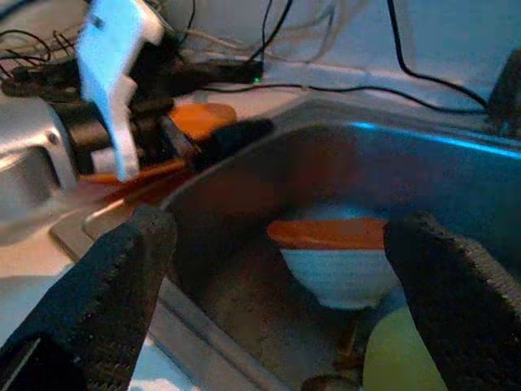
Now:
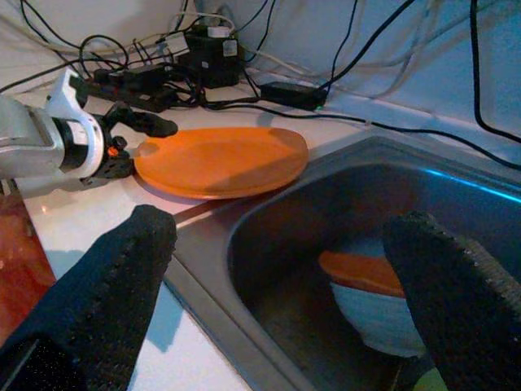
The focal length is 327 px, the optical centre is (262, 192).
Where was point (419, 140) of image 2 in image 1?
[355, 97]
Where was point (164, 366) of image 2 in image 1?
hidden
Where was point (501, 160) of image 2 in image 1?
[432, 105]
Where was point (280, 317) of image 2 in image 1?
[237, 293]
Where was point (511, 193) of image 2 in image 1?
[442, 135]
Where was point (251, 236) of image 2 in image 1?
[190, 213]
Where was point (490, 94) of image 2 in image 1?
[413, 41]
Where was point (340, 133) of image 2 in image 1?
[277, 101]
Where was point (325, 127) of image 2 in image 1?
[263, 97]
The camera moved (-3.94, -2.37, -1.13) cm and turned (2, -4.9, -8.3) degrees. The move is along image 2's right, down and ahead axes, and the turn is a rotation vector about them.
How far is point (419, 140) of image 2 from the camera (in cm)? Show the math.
Same point in image 1: (355, 97)
Lens distortion: small
Without the rotation = (355, 97) rotated by (-2, 4.9, 8.3) degrees = (397, 123)
Parallax in x = 397 - 419 = -22 px
Pixels from centre = 397 - 262 = 135 px
Depth = (focal length × move right - pixels from centre × move ahead) / parallax = (327 × (-3.94) - 135 × (-1.13)) / (-22) = (-1288.38 - (-152.55)) / (-22) = -1135.83 / (-22) = 51.6 cm
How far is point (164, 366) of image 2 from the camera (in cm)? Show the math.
Same point in image 1: hidden, so can't triangulate
Depth by eye ≈ 20.9 cm
